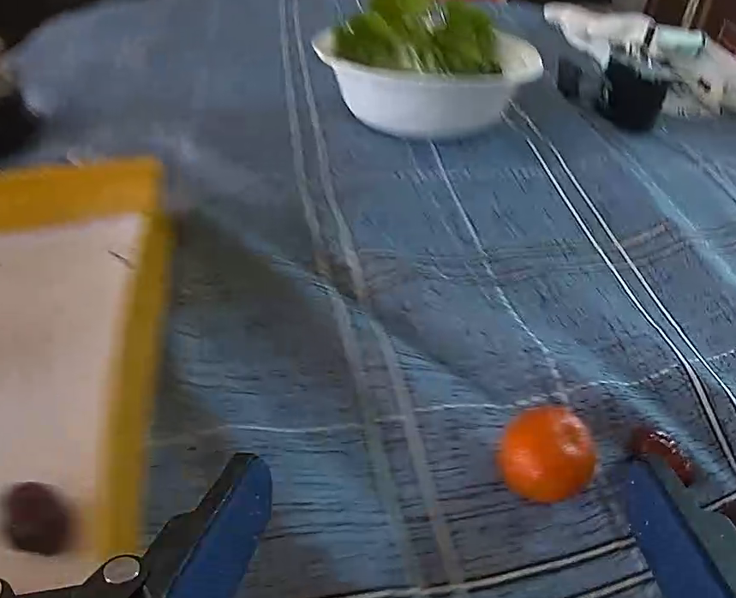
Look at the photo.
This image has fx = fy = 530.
Please identify which of the spot at pixel (715, 9) and the spot at pixel (89, 243) is nearest the camera.
spot at pixel (89, 243)
How far off is the spot at pixel (721, 333) from whoever took this picture (meters)? Number only.
0.234
Looking at this photo, what's the depth of the spot at pixel (369, 168) (meters)? Number only.
0.307
Need to know the nearer one: the spot at pixel (320, 21) or the spot at pixel (673, 218).
spot at pixel (673, 218)
Kindly provide the distance between the spot at pixel (516, 23) and the spot at pixel (89, 243). [meters] Number only.
0.470
